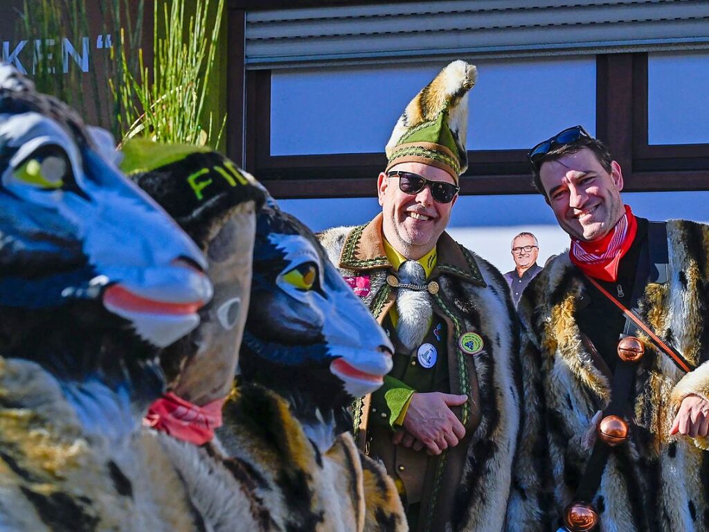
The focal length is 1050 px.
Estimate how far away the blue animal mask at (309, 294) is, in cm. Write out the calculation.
Edges: (270, 198), (270, 385)
Actual size ≈ 25.5 cm
Size in the image = 385 - 198 = 187 px
Distance = focal length · actual size / size in the image = 1050 · 25.5 / 187 = 143.2 cm
